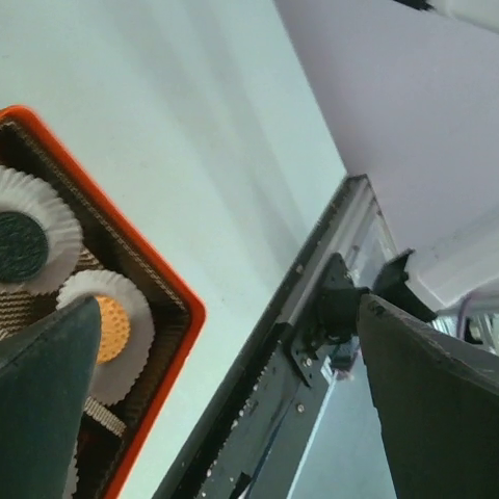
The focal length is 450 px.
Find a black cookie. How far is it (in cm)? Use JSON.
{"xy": [8, 239], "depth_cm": 28.2}
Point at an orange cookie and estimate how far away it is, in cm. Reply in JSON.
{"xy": [112, 314], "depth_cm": 33.1}
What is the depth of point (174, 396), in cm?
38.8
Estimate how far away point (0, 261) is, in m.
0.276
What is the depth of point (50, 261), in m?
0.307
